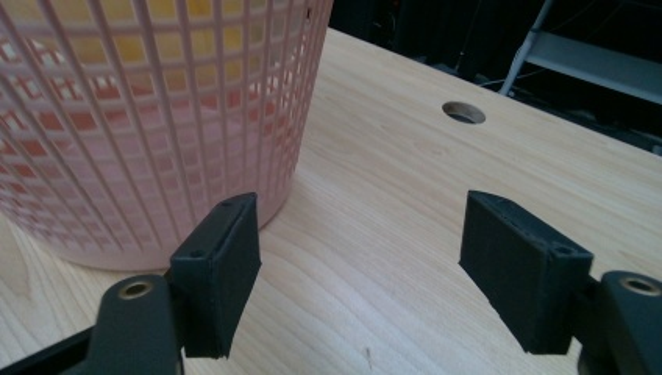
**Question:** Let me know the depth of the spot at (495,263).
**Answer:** 8.5 cm

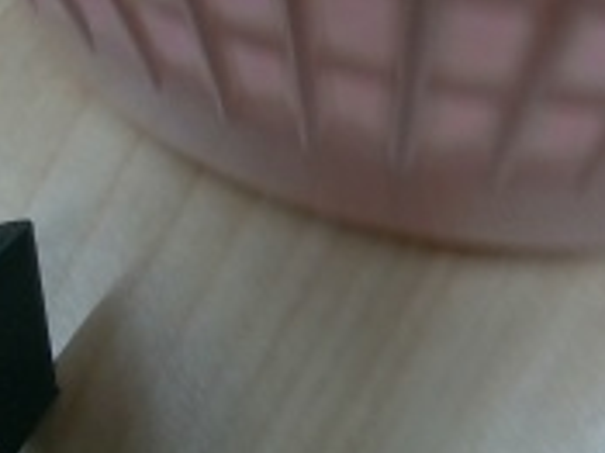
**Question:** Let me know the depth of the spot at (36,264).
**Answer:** 8.9 cm

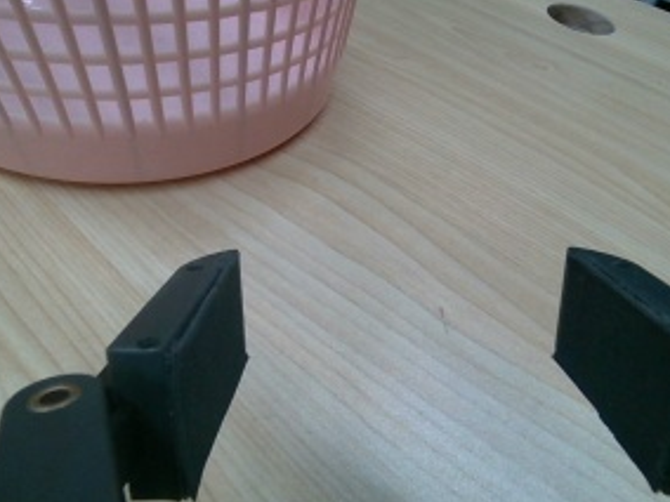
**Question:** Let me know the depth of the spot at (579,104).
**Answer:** 27.6 cm

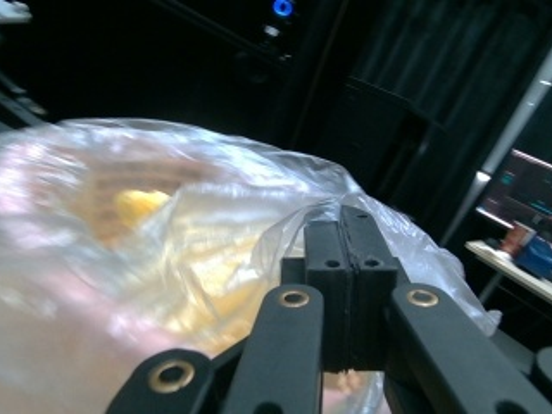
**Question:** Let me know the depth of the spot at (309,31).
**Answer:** 145.5 cm

